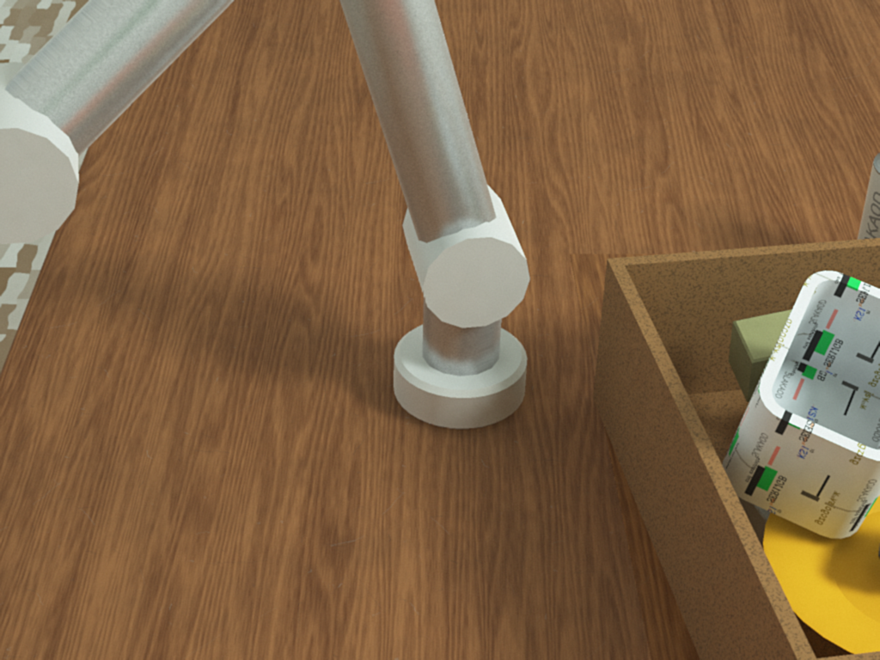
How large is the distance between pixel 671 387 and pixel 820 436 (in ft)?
0.36

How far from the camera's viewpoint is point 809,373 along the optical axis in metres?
1.03

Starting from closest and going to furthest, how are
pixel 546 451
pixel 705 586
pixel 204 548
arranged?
pixel 705 586 → pixel 204 548 → pixel 546 451

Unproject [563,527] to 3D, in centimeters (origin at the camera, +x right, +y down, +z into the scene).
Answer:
(8.1, 12.9, 105.4)

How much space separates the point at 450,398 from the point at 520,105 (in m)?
0.50

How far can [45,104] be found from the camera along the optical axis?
0.87 meters

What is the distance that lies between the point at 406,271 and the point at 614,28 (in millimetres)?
511

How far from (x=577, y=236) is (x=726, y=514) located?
0.49 meters

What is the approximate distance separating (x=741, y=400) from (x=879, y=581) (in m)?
0.24

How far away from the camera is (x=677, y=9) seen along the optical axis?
172.5cm

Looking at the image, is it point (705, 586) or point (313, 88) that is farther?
point (313, 88)

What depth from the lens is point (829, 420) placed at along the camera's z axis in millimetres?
1010

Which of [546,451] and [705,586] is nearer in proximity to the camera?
[705,586]

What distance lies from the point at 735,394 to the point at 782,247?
4.72 inches

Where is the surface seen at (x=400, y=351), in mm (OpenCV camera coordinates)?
(-28, 15, 1149)

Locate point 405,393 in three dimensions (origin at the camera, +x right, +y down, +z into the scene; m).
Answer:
(-0.025, 0.045, 1.136)

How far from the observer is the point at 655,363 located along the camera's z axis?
1004mm

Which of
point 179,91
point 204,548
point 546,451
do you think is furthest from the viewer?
point 179,91

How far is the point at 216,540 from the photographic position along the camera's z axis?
3.397 feet

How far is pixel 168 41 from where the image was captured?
2.919 feet

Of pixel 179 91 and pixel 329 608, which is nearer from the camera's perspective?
pixel 329 608

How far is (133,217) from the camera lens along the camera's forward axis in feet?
4.44

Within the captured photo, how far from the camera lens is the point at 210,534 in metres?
1.04
